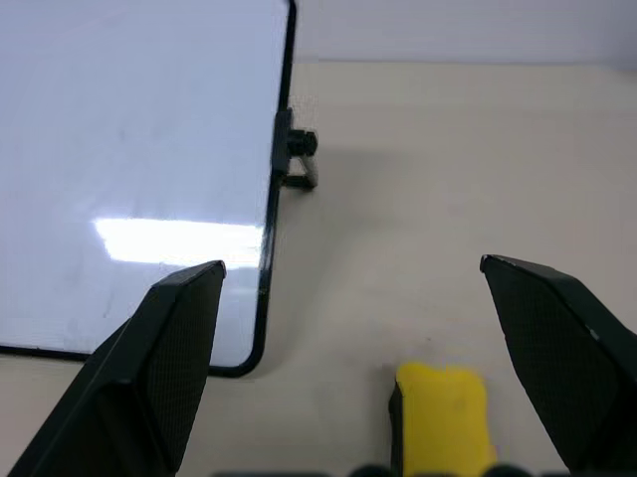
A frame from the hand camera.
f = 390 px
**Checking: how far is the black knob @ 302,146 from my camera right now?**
~192 millimetres

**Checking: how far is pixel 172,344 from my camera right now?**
~70 millimetres

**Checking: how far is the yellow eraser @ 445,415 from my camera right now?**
~174 millimetres

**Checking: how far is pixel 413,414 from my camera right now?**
~176 millimetres

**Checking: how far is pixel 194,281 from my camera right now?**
~82 millimetres

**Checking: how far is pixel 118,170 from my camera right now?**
~190 millimetres

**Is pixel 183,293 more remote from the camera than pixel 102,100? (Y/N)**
N

